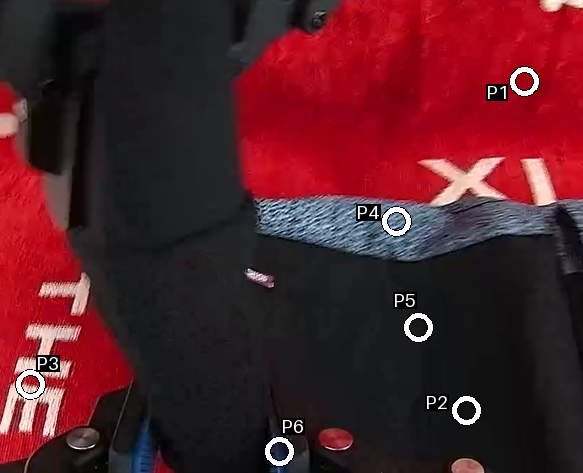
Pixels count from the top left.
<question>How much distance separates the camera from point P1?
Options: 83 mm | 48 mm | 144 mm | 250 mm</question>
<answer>250 mm</answer>
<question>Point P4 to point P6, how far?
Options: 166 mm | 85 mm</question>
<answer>166 mm</answer>
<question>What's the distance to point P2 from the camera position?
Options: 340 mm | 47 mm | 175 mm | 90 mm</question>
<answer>175 mm</answer>
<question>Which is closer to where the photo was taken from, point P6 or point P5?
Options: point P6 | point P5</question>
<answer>point P6</answer>
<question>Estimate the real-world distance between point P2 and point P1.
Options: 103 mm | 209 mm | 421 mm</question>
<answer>209 mm</answer>
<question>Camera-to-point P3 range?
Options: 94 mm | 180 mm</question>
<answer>180 mm</answer>
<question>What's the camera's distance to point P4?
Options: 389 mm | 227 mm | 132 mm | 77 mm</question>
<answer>227 mm</answer>
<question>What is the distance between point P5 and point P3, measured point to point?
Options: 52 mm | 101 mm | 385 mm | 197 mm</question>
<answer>197 mm</answer>
